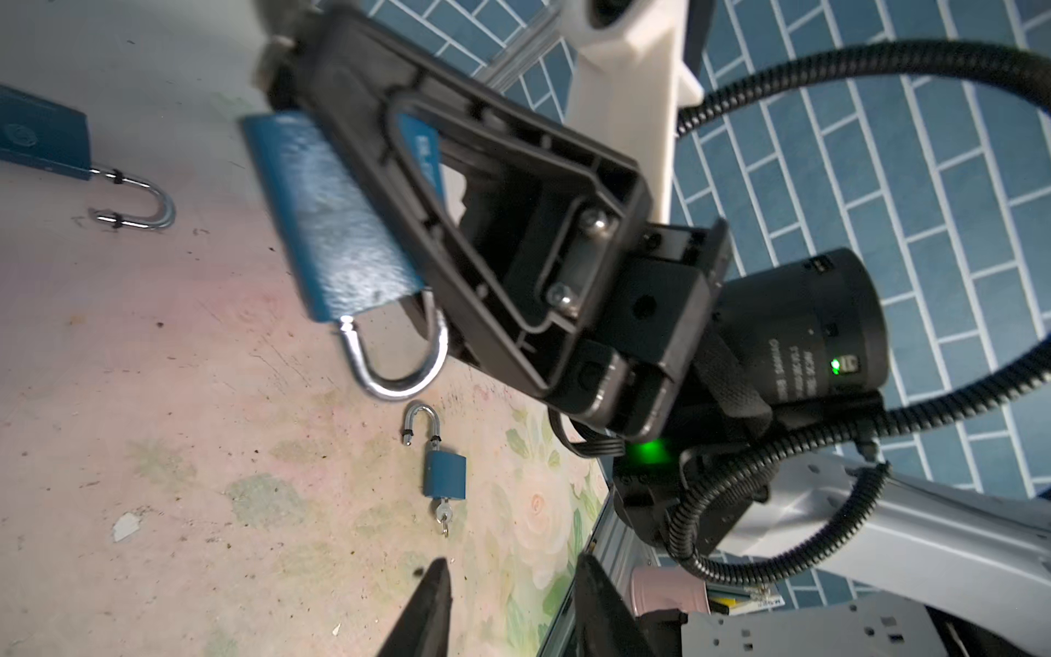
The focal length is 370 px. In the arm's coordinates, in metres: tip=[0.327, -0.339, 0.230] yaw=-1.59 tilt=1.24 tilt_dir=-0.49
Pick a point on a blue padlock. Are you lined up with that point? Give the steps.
Blue padlock: pixel (341, 228)
Where the gripper would land if lowered vertically: (199, 586)
Error right in the picture ~ -0.066 m (as if seen from straight overhead; perspective puts the point's pixel right of the landing spot)
Error up in the picture ~ 0.051 m
Picture right, in the arm's axes = (cos(yaw), sin(yaw)) = (cos(-1.59), sin(-1.59)) = (-0.019, -1.000)
Picture up, in the arm's axes = (-sin(yaw), cos(yaw)) = (1.000, -0.019)
Move = error right * picture right + error up * picture up = -0.066 * (-0.019, -1.000) + 0.051 * (1.000, -0.019) = (0.052, 0.065) m
Target = tip + move = (0.327, -0.339) + (0.052, 0.065) = (0.379, -0.274) m
Length of the move = sqrt(0.052**2 + 0.065**2) = 0.083 m
Lined up (within 0.02 m)? 0.083 >= 0.02, so no
